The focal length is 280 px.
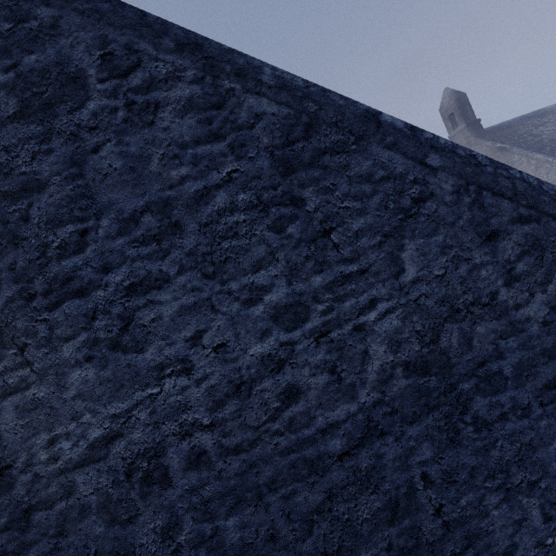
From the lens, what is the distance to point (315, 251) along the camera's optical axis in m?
1.74

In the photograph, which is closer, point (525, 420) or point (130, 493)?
point (130, 493)

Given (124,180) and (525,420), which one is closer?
(124,180)

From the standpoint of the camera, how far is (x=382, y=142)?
181 cm

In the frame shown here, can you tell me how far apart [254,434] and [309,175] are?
1623mm

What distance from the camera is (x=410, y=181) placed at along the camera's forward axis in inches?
71.5

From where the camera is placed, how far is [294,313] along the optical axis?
5.60ft

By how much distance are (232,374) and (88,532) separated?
1171 mm

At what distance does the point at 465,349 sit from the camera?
179 centimetres

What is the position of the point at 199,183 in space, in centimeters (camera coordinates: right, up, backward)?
(-48, 58, -170)

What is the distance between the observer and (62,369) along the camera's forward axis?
5.19 ft

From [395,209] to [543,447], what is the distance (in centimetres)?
183

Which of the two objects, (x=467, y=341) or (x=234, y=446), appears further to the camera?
(x=467, y=341)

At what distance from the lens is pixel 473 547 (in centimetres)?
174

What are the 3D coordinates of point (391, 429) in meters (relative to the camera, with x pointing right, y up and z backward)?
(0.71, -0.94, -1.73)

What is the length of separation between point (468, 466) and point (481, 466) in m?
0.09

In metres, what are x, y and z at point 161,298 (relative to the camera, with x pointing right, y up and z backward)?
(-0.69, -0.12, -1.65)

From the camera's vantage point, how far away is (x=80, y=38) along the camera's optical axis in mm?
1690

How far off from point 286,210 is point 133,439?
1618 millimetres

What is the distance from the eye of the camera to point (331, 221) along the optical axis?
176 centimetres

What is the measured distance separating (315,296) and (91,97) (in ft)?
5.95
